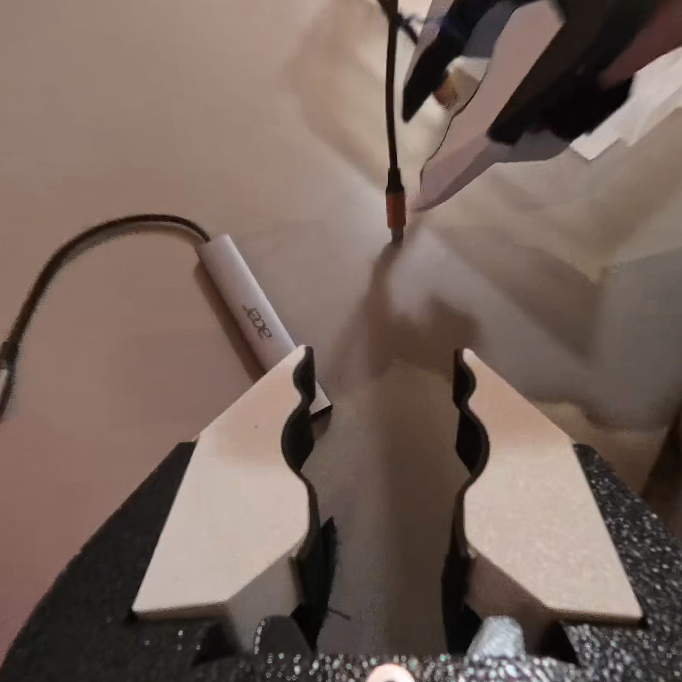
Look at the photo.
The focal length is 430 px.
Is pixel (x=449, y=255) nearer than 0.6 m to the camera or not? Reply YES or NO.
YES
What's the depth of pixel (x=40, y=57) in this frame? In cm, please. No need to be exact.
35 cm
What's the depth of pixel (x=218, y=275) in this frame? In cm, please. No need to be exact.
25 cm
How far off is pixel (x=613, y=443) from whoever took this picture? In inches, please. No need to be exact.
8 in
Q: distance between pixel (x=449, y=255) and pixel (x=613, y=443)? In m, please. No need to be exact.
0.14 m
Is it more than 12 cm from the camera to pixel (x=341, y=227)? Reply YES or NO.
YES
